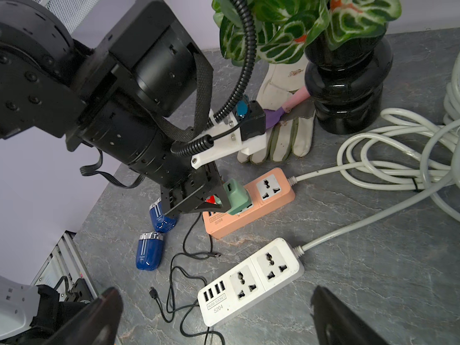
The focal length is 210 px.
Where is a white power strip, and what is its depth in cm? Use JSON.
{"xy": [273, 266], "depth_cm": 28.8}
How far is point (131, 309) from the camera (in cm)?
42.2
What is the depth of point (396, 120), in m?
0.30
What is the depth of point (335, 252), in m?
0.28
